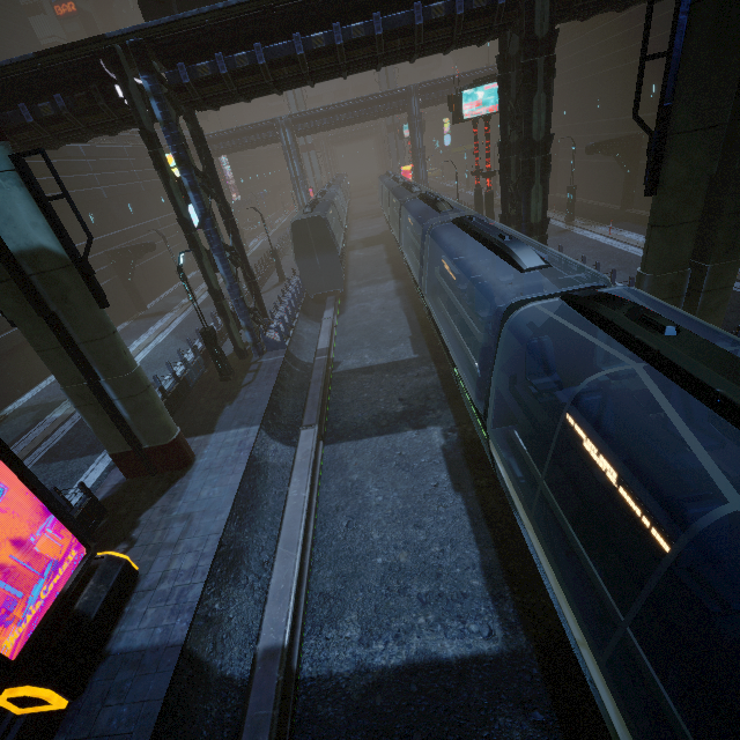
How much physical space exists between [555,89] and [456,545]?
1683 inches

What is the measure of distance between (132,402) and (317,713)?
342 inches

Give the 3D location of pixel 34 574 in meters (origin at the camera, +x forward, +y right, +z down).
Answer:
(8.60, -7.81, 4.74)

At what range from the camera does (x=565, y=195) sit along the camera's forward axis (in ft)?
118

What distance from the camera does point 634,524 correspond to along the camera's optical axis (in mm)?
4332

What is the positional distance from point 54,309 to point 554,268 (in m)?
20.2

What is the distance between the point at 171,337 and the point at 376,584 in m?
20.5

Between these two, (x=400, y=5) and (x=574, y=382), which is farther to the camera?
(x=400, y=5)

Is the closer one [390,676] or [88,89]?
[390,676]

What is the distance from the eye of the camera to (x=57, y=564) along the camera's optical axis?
9.20 m

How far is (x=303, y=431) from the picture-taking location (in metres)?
13.0

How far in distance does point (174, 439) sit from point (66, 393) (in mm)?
3018

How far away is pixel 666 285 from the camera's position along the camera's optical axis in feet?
29.3

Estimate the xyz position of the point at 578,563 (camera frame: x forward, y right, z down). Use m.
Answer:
(5.81, 3.28, 3.04)

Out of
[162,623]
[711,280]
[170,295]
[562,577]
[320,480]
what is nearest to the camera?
[562,577]

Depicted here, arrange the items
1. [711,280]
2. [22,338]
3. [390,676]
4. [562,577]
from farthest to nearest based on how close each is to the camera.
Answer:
[22,338], [711,280], [390,676], [562,577]

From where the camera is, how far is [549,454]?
488 cm

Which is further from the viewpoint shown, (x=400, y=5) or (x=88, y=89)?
(x=88, y=89)

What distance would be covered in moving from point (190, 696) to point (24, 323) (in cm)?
923

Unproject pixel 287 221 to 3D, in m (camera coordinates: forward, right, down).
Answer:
(62.19, -13.90, -24.97)

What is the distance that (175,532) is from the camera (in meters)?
9.77

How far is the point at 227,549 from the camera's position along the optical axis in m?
9.32

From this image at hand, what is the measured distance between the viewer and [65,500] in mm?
10570
